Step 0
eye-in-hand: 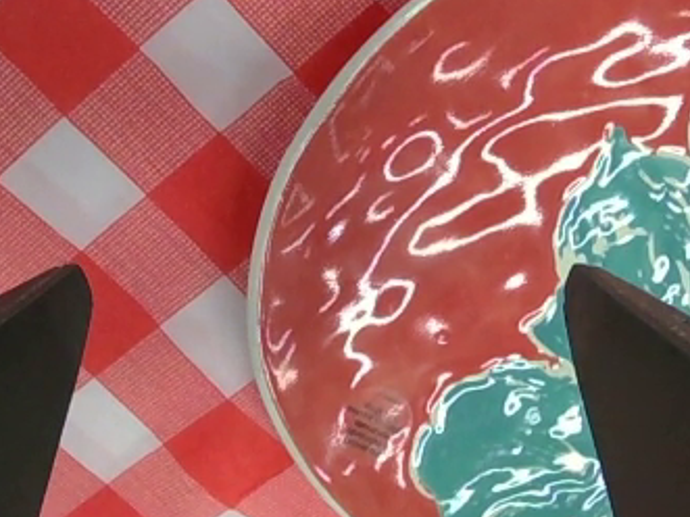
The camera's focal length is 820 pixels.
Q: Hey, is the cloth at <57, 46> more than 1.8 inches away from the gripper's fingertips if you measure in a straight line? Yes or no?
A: yes
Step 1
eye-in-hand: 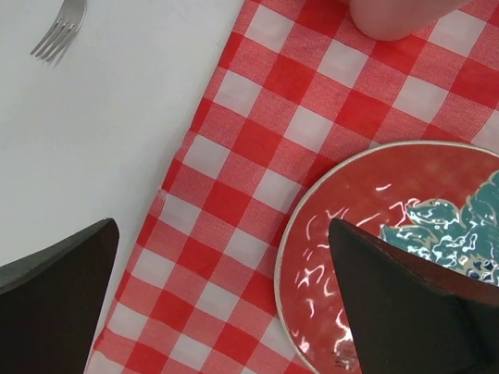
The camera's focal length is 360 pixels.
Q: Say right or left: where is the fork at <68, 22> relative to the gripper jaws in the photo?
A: left
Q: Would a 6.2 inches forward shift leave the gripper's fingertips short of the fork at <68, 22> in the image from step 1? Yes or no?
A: yes
